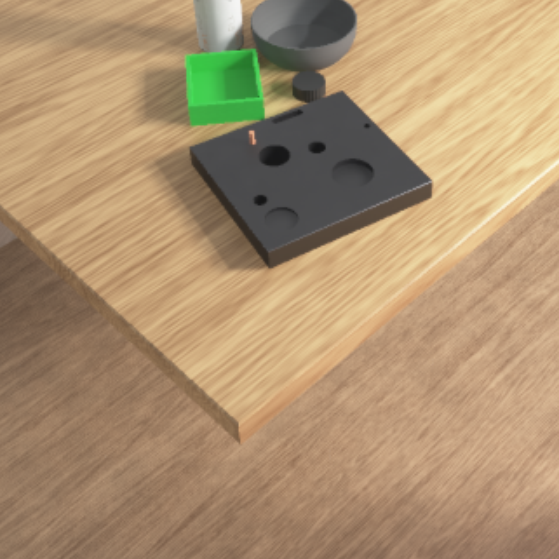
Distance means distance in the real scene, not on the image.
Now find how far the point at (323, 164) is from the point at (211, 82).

8.1in.

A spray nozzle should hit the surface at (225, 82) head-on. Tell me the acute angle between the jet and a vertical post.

0°.

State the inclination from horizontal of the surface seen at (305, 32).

1°.

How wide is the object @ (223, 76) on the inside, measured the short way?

2.8in.

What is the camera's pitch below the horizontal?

49°.

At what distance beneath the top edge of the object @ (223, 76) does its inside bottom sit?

0.9in.

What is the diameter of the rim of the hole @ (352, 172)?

1.6in.

